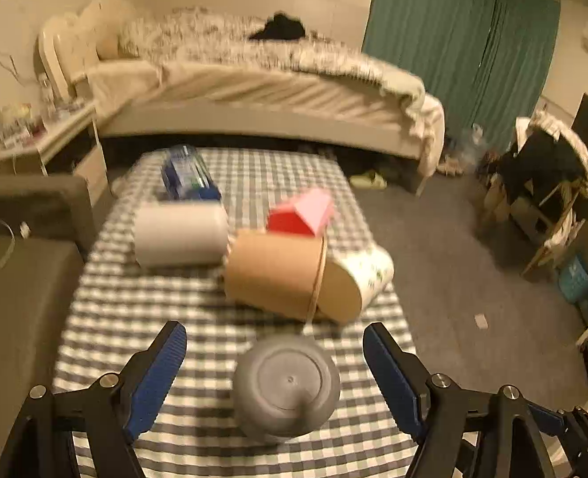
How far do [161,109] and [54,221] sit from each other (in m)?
0.77

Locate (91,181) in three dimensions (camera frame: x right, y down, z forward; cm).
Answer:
(-91.7, -28.0, 97.5)

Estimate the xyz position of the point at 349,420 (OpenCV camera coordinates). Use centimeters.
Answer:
(5.6, 17.1, 21.5)

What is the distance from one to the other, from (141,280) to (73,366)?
5.13 inches

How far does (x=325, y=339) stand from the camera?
0.900 ft

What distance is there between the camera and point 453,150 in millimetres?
2297

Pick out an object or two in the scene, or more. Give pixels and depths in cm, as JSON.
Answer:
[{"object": "white roll", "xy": [180, 233], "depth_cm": 26.6}, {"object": "grey cup", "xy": [287, 386], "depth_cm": 14.1}, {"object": "table", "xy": [204, 473], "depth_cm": 15.5}, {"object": "plastic bottle", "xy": [187, 174], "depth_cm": 33.2}, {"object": "brown paper cup", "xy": [271, 276], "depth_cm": 24.0}, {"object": "white printed cup", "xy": [366, 276], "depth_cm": 26.5}]

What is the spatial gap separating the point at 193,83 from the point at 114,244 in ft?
3.35

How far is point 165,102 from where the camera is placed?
1044mm

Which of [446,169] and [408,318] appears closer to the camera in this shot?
[408,318]

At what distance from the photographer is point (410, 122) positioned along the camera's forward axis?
124.8 centimetres

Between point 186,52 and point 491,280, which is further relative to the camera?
point 491,280

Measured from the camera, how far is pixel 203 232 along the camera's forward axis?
0.900 ft

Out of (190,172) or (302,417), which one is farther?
(190,172)

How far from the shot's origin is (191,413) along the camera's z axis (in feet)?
0.63

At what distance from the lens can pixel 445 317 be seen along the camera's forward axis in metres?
0.96

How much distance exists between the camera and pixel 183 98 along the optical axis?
1.05 m

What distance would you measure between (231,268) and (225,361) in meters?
0.09
